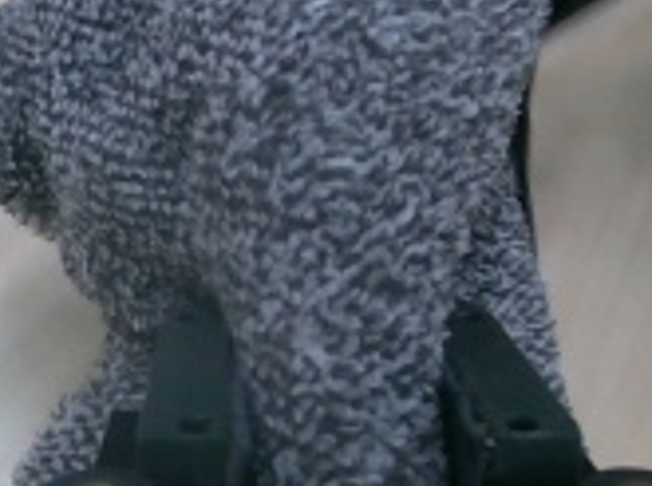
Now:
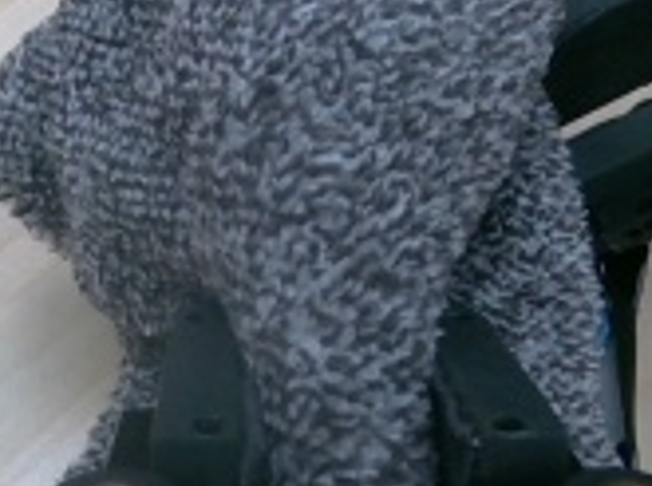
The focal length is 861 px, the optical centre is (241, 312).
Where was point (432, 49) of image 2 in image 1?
moved
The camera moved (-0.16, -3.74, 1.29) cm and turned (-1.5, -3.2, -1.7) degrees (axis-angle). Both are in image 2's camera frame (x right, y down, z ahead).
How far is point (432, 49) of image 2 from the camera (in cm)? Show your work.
In image 1: it moved, so can't triangulate
Depth by eye ≈ 8.3 cm
